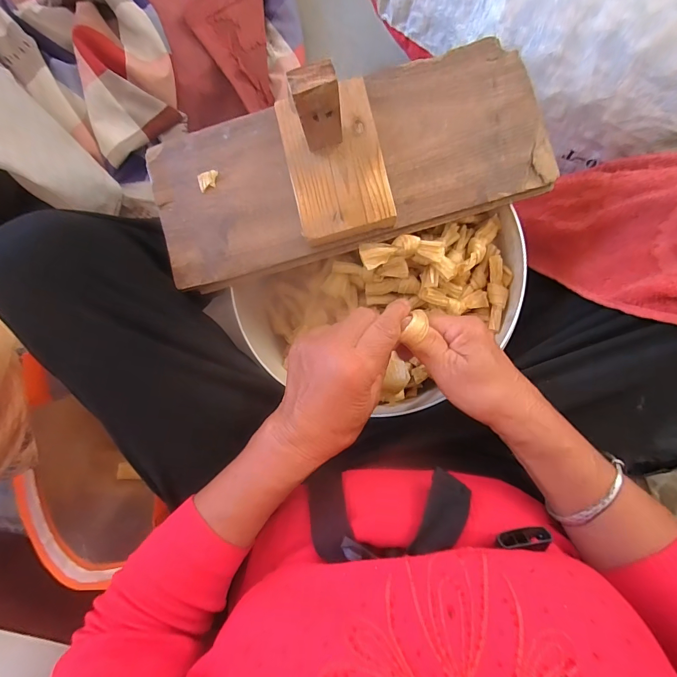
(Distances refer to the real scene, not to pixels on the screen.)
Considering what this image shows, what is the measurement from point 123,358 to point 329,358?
0.581 ft

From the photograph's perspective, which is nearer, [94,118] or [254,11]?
[94,118]

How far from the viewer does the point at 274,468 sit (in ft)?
0.895

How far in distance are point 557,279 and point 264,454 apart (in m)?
0.363

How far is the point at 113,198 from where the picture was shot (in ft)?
1.927

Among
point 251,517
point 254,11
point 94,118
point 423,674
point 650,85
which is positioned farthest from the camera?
point 254,11

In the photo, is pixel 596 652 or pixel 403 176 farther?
pixel 403 176

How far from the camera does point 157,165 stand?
393 millimetres

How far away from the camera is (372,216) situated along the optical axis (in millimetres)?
353

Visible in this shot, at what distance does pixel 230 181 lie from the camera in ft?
1.271

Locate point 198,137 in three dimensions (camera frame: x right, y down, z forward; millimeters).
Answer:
(-144, -206, 389)

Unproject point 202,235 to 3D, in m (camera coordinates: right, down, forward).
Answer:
(-0.140, -0.106, 0.388)

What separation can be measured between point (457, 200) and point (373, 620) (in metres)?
0.343

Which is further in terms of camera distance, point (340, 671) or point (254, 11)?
point (254, 11)

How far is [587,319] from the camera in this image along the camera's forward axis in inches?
13.77

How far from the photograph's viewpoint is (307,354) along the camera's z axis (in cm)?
28.2

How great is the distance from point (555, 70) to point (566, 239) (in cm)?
21.9

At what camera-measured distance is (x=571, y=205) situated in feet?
1.408

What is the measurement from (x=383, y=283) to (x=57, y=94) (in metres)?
0.559

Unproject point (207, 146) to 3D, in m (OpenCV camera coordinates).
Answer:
(-0.135, -0.198, 0.390)

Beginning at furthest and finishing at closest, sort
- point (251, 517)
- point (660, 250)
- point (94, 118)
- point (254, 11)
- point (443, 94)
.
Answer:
1. point (254, 11)
2. point (94, 118)
3. point (443, 94)
4. point (660, 250)
5. point (251, 517)

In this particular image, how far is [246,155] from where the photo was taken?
385 millimetres

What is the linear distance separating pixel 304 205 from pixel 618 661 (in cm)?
37.3
